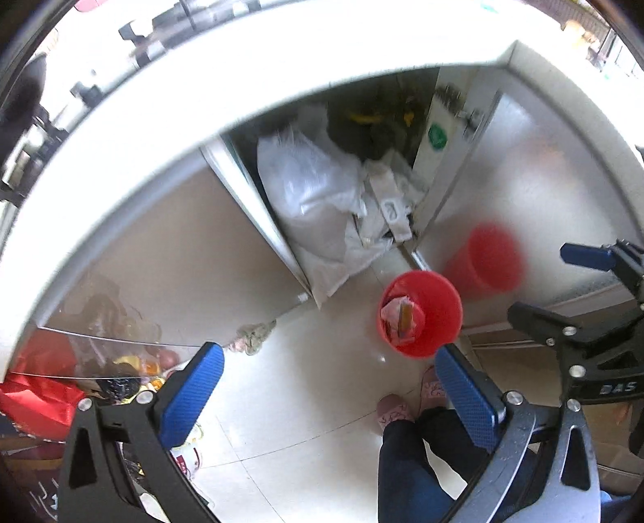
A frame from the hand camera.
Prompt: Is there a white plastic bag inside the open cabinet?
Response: Yes, there is.

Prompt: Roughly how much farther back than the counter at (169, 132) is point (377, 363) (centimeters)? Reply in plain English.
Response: Point (377, 363) is farther by 63.2 centimetres.

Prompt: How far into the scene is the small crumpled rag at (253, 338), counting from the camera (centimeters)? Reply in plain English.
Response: It's 80.5 centimetres away.

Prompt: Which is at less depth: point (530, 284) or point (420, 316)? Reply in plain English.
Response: Point (530, 284) is the nearer one.

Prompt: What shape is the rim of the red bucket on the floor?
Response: Round

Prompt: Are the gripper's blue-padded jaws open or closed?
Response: The gripper is open.

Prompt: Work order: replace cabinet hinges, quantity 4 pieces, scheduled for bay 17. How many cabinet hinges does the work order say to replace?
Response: The work order says to replace 4 pieces.

